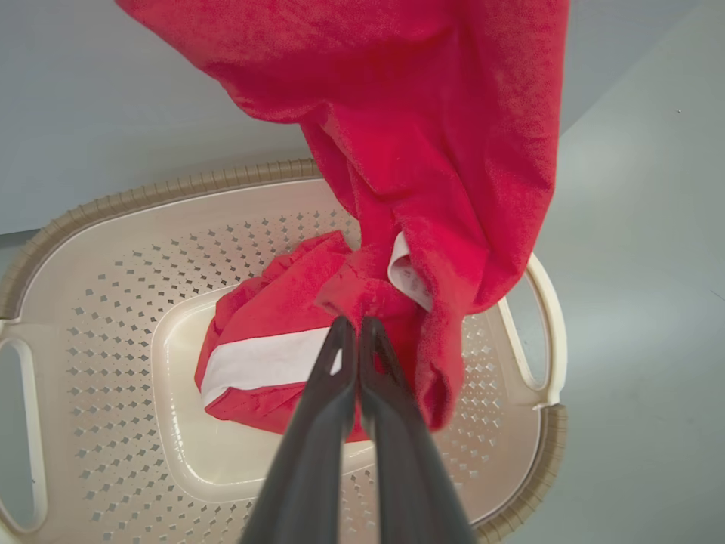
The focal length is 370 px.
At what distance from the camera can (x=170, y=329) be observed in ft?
1.002

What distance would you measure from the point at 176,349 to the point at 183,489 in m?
0.107

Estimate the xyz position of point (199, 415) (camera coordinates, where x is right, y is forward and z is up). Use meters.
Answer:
(-0.132, 0.294, -0.117)

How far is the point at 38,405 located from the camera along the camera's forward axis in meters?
0.188

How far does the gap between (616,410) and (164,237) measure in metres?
0.503

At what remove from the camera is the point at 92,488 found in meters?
0.207

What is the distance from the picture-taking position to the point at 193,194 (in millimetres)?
229

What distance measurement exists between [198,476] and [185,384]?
71mm

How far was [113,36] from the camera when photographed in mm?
170

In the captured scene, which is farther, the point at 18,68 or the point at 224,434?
the point at 224,434

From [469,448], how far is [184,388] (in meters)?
0.227

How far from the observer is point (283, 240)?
0.287m

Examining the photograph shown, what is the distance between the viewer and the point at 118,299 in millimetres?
257

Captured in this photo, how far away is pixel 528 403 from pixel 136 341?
282 mm

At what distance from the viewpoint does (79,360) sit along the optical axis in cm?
22.6

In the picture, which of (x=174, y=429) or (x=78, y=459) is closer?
(x=78, y=459)

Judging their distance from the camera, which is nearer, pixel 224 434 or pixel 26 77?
pixel 26 77

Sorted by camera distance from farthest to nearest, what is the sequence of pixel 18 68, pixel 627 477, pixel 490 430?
1. pixel 627 477
2. pixel 490 430
3. pixel 18 68

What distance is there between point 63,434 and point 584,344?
490 mm

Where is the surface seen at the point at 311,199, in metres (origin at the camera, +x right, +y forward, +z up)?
(-0.032, 0.240, 0.046)

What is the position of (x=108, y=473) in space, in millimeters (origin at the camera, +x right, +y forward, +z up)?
(-161, 223, -128)

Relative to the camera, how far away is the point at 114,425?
0.242 meters

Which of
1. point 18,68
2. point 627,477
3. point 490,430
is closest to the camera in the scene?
point 18,68
